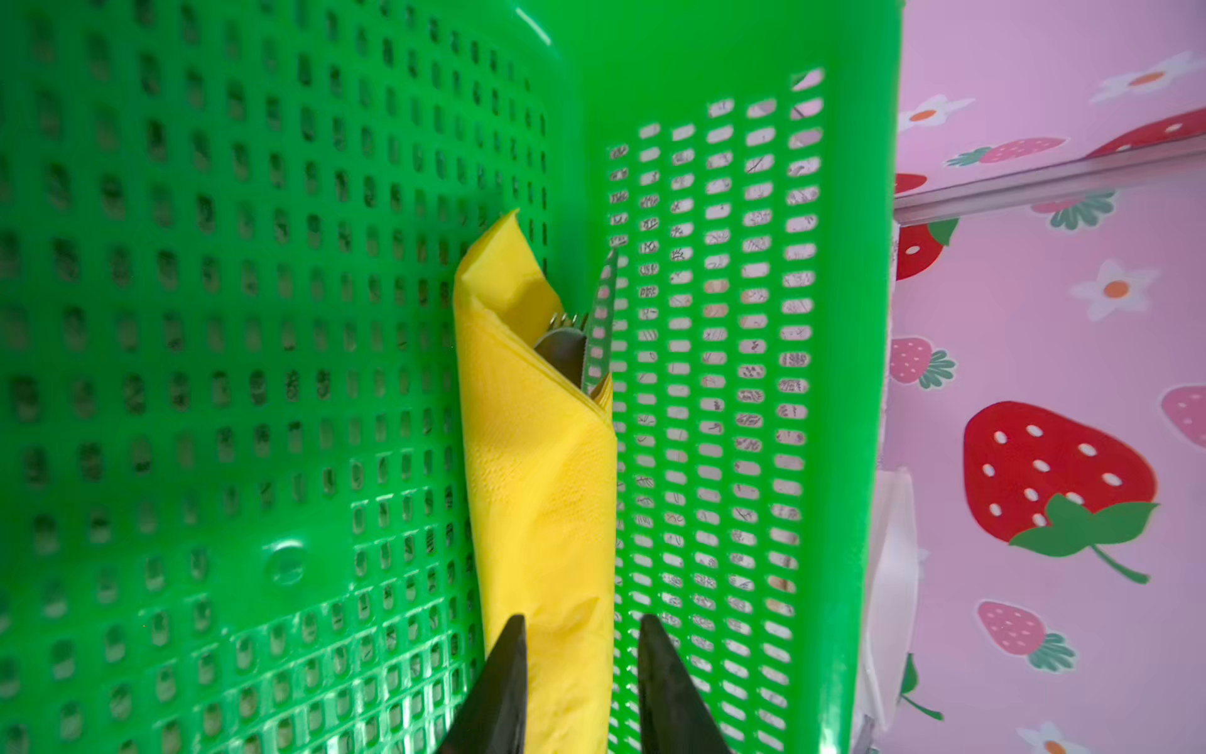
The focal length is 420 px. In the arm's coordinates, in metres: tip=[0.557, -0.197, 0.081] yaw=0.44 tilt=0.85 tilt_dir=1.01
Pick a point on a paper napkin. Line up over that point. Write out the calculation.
Paper napkin: at (542, 489)
Spot straight below the gripper: (485, 579)
Error right in the image ≈ 0.014 m
Error up in the image ≈ 0.024 m
Image right, in the arm's axes = (cos(yaw), sin(yaw)) = (cos(0.44), sin(0.44)) = (0.905, 0.426)
Image up, in the arm's axes = (-sin(yaw), cos(yaw)) = (-0.426, 0.905)
Move = error right × image right + error up × image up = 0.014 × (0.905, 0.426) + 0.024 × (-0.426, 0.905) = (0.002, 0.028) m
Goal = tip + move = (0.557, -0.197) + (0.002, 0.028) = (0.559, -0.169) m
Length of the move = √(0.002² + 0.028²) = 0.028 m
Lined up before moving (within 0.02 m)? 0.028 ≥ 0.02, so no
